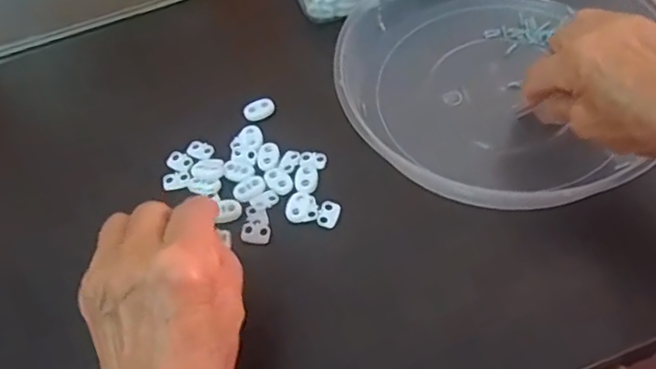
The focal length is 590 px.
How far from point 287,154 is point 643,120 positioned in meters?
0.224

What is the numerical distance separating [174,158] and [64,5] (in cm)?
29.8

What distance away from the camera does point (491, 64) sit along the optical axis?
1.468 ft

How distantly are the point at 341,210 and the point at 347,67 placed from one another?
10.7 centimetres

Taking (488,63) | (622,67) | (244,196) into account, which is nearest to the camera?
(622,67)

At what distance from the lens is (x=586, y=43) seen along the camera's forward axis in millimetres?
326

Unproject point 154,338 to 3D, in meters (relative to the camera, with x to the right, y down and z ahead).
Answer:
(-0.074, 0.066, 0.253)

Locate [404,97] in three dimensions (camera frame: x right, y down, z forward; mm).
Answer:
(57, -63, 436)

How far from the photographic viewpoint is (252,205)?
15.46 inches

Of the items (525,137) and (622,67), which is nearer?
(622,67)

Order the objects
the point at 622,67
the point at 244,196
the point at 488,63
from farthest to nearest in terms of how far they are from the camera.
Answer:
1. the point at 488,63
2. the point at 244,196
3. the point at 622,67

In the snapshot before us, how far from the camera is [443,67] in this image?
0.448 meters

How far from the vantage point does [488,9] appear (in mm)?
478

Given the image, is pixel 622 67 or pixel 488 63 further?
pixel 488 63

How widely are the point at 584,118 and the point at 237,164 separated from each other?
22.5cm

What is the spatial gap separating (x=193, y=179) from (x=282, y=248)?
0.082 meters

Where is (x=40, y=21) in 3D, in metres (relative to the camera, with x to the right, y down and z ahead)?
(-0.288, -0.162, 0.615)

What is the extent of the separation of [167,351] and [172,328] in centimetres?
1.0

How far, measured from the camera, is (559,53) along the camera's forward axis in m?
0.344

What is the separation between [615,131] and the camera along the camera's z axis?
0.323 meters

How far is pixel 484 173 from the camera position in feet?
1.323

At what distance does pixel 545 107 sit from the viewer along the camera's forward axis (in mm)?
392
